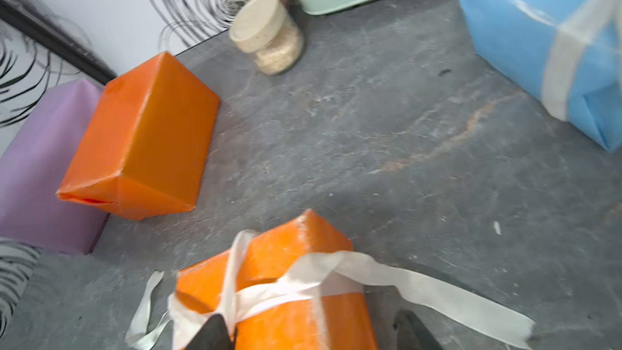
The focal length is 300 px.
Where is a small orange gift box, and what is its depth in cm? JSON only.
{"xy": [135, 172], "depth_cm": 34.2}
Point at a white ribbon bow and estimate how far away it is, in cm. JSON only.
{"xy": [325, 274], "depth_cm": 19.3}
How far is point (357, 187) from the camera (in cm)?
29.5
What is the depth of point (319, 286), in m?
0.190
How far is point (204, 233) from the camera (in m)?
0.377
